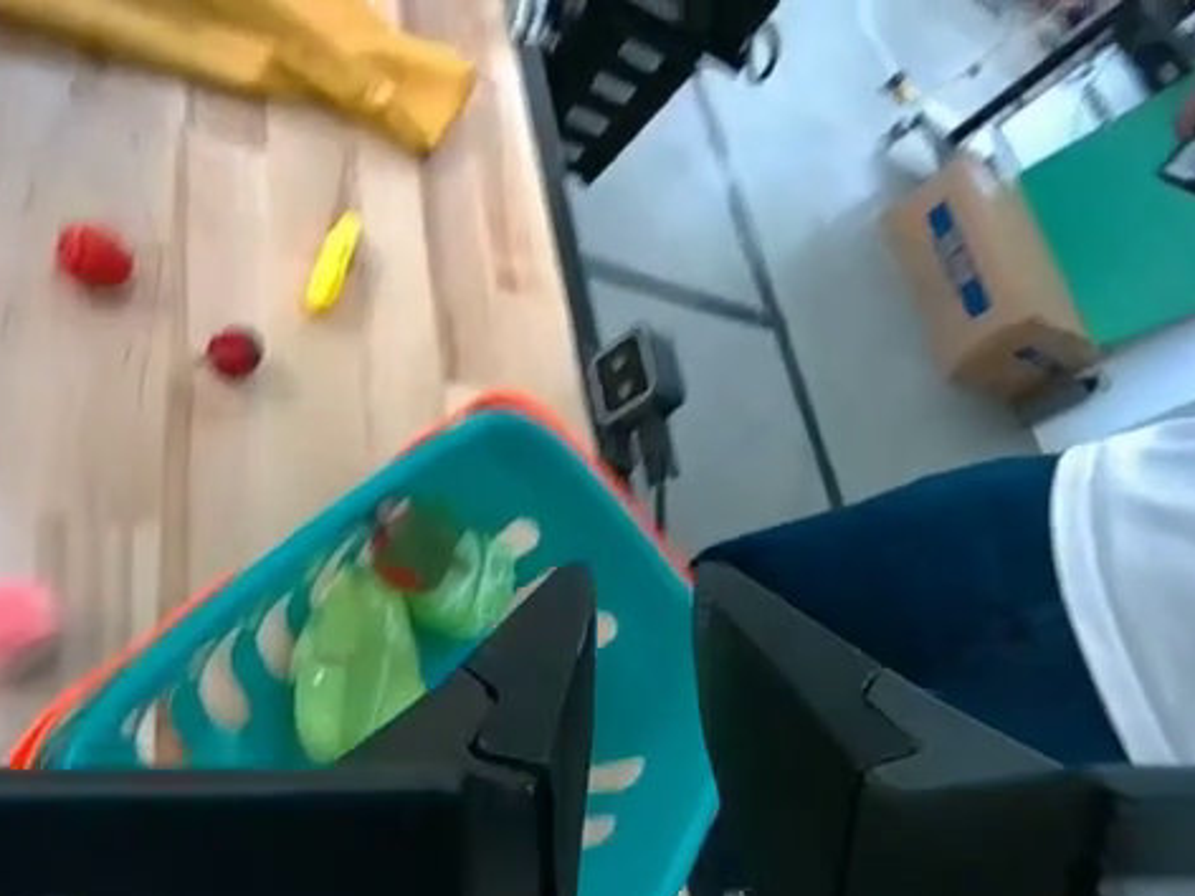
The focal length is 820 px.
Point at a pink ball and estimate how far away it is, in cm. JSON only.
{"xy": [6, 636], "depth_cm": 25.2}
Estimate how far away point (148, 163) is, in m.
0.381
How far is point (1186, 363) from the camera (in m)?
2.871
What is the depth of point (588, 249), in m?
2.018
